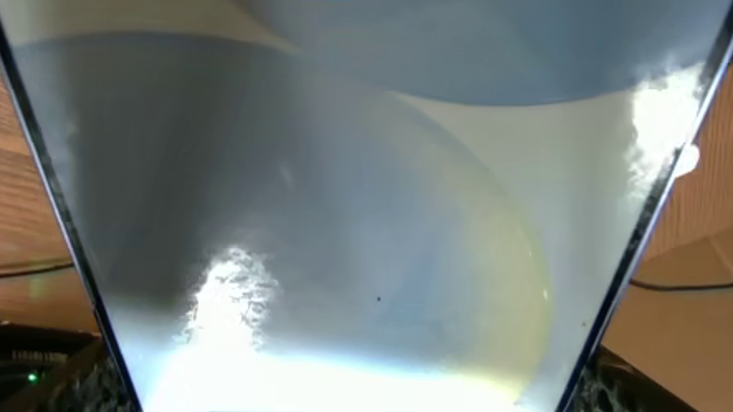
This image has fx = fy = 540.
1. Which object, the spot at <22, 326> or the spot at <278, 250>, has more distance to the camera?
Out of the spot at <22, 326> and the spot at <278, 250>, the one further from the camera is the spot at <22, 326>.
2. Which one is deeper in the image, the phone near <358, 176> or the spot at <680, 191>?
Of the spot at <680, 191> and the phone near <358, 176>, the one sitting further away is the spot at <680, 191>.
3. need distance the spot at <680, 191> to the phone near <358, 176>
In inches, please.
The distance of the spot at <680, 191> from the phone near <358, 176> is about 21.5 in.
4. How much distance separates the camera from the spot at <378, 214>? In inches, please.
The distance between the camera and the spot at <378, 214> comes out to 2.7 in.
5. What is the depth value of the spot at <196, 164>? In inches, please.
In camera coordinates, the spot at <196, 164> has a depth of 2.6 in.
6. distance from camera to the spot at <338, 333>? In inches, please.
The spot at <338, 333> sits 3.2 in from the camera.
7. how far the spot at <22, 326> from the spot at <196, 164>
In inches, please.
In the real scene, the spot at <22, 326> and the spot at <196, 164> are separated by 16.8 in, point to point.
